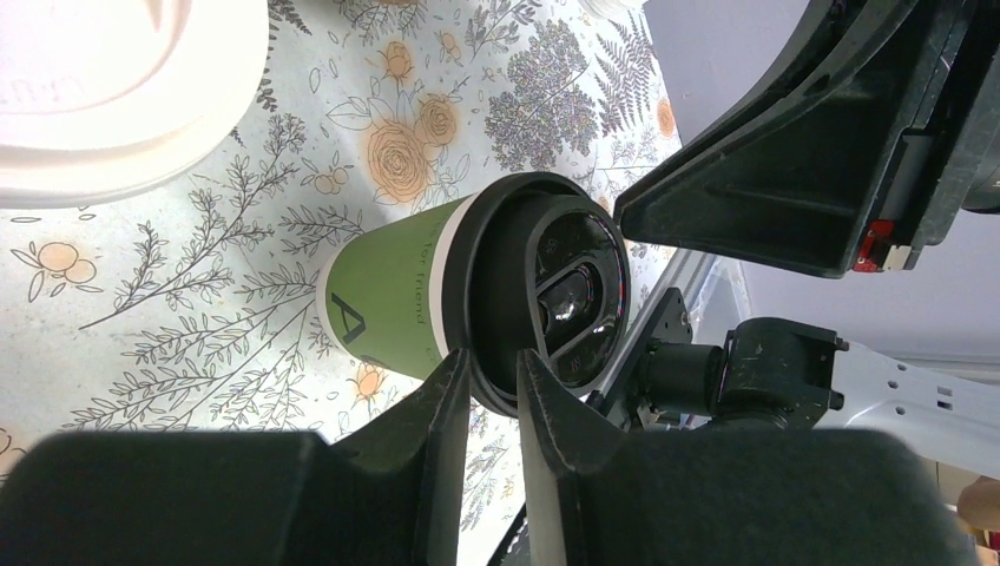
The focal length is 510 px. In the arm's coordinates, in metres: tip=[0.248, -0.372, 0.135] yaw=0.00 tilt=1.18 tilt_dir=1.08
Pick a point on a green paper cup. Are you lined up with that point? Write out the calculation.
Green paper cup: at (401, 289)
Going straight down, the gripper lands at: (487, 351)
Gap right in the image: about -0.005 m
Gap up in the image: about 0.021 m
Image right, in the arm's axes = (cos(yaw), sin(yaw)) = (cos(0.00), sin(0.00)) = (1.000, 0.000)
Image up, in the arm's axes = (-sin(yaw), cos(yaw)) = (0.000, 1.000)
Move = gap right * image right + gap up * image up = -0.005 * (1.000, 0.000) + 0.021 * (0.000, 1.000) = (-0.005, 0.021) m
Target = tip + move = (0.248, -0.372) + (-0.005, 0.021) = (0.243, -0.351) m
Length of the move = sqrt((-0.005)^2 + 0.021^2) = 0.022 m
Lined up (within 0.02 m)? 0.022 >= 0.02, so no
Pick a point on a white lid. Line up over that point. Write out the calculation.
White lid: at (130, 73)
Going straight down, the gripper lands at: (487, 351)
Gap right in the image: about -0.091 m
Gap up in the image: about 0.052 m
Image right, in the arm's axes = (cos(yaw), sin(yaw)) = (cos(0.00), sin(0.00)) = (1.000, 0.000)
Image up, in the arm's axes = (-sin(yaw), cos(yaw)) = (0.000, 1.000)
Move = gap right * image right + gap up * image up = -0.091 * (1.000, 0.000) + 0.052 * (0.000, 1.000) = (-0.091, 0.052) m
Target = tip + move = (0.248, -0.372) + (-0.091, 0.052) = (0.157, -0.320) m
Length of the move = sqrt((-0.091)^2 + 0.052^2) = 0.105 m
Lined up to begin with (within 0.02 m)? 0.105 >= 0.02, so no
